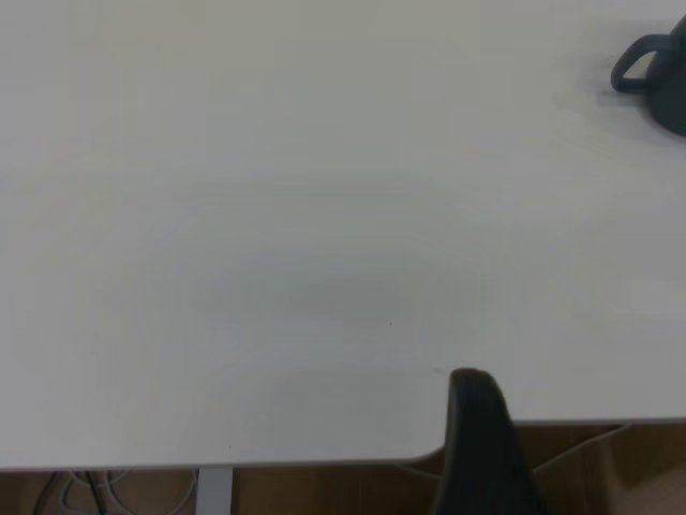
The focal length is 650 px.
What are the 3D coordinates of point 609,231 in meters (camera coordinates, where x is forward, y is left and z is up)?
(0.526, -0.206, 0.027)

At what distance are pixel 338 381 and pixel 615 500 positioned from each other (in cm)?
89.3

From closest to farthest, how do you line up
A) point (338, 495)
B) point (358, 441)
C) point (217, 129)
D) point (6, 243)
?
point (358, 441), point (6, 243), point (217, 129), point (338, 495)

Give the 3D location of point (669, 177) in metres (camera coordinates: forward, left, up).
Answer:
(0.547, -0.263, 0.073)

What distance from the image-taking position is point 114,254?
1.662 ft

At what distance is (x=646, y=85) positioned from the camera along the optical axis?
1.816 ft

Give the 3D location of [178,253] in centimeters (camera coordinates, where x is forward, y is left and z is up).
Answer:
(50.8, 13.3, 0.9)

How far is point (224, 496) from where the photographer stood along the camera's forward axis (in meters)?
1.13

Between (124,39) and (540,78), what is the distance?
0.37 m

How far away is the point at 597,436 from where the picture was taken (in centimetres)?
119.8

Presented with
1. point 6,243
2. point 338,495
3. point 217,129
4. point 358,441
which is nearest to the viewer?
point 358,441

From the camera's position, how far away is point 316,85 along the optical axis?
1.897 feet

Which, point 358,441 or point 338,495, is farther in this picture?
point 338,495

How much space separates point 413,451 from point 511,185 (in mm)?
231

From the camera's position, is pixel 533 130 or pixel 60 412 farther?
pixel 533 130

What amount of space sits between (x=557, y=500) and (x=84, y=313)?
0.95 metres

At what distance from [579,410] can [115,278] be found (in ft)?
1.16

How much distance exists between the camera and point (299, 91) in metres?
0.57

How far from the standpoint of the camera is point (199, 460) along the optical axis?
1.467 feet

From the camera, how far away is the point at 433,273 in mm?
507

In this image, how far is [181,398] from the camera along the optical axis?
0.46m

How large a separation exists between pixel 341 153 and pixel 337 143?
1.1 centimetres

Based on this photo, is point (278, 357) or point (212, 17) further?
point (212, 17)
